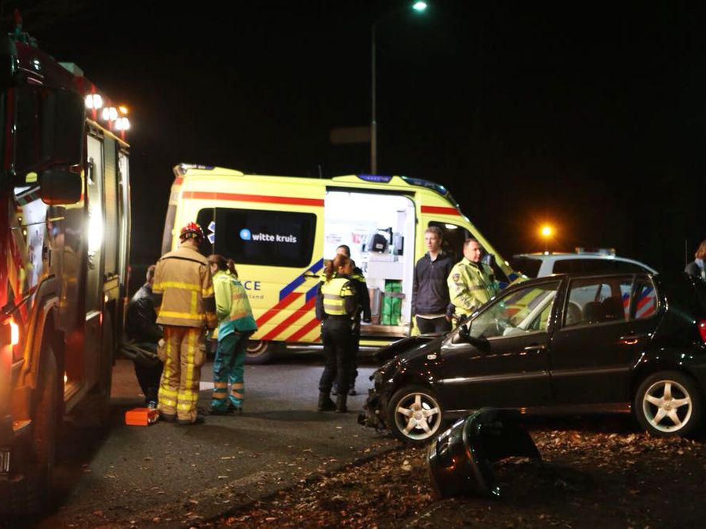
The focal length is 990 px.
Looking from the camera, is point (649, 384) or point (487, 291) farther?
point (487, 291)

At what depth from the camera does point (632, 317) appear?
8615mm

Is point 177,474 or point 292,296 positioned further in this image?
point 292,296

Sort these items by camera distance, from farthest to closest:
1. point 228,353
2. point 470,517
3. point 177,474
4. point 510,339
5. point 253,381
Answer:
point 253,381 → point 228,353 → point 510,339 → point 177,474 → point 470,517

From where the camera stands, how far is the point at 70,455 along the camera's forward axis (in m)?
8.14

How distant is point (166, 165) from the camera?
39.6 meters

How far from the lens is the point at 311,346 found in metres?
15.1

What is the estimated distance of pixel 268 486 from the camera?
23.1ft

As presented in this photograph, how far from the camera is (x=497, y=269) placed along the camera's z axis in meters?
14.7

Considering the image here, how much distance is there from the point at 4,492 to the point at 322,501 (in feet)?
6.59

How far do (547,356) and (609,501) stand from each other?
243 centimetres

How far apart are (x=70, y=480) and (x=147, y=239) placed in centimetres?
3263

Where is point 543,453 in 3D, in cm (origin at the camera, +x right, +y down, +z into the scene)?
(149, 148, 787)

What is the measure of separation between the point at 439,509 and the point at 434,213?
9161 millimetres

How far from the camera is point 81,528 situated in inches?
233

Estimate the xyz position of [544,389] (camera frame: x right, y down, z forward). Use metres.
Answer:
(1.64, 1.08, 8.64)

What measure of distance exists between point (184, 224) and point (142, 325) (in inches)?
181

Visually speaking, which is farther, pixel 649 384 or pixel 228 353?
pixel 228 353

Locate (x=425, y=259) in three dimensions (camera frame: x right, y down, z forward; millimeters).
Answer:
(889, -67, 12251)

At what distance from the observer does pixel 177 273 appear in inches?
366

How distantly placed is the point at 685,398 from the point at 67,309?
499cm

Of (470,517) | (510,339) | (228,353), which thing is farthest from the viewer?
(228,353)

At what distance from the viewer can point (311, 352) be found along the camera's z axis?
16095 millimetres
